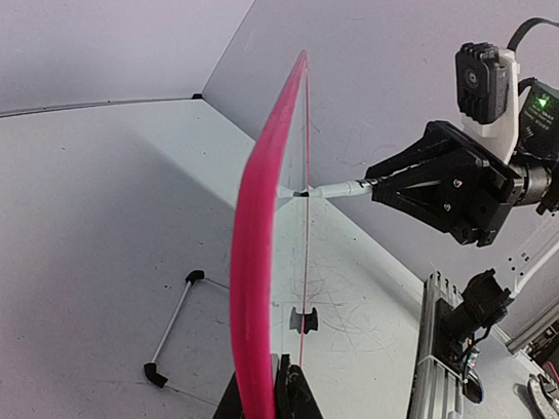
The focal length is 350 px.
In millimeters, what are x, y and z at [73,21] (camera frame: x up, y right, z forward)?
(296, -324, 428)

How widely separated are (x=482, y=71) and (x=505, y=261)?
46.8 cm

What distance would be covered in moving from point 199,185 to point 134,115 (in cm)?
21.2

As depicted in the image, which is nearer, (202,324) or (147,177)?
(202,324)

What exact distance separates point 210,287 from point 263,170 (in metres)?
0.367

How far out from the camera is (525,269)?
48.7cm

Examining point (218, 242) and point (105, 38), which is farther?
point (105, 38)

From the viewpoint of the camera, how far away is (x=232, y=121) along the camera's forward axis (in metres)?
0.888

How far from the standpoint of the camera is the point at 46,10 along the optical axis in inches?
14.79

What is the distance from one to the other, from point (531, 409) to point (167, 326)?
31.58 inches

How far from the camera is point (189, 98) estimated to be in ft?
2.840

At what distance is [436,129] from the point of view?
0.839 ft

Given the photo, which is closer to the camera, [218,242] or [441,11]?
[218,242]

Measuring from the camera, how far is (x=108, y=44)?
526mm

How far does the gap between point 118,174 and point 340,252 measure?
416mm

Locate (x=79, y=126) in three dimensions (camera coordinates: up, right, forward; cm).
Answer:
(13.2, -32.3, 49.0)

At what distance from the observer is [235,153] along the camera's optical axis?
2.366 feet

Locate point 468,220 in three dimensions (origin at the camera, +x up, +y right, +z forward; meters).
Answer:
(-0.009, 0.147, 0.245)

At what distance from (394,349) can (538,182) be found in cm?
35.7

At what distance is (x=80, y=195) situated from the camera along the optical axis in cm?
39.2

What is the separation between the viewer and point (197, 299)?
0.382m

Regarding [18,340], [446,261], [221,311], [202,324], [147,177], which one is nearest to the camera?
[18,340]

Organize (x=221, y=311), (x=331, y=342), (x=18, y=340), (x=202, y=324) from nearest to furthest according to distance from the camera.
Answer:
(x=18, y=340) → (x=202, y=324) → (x=221, y=311) → (x=331, y=342)
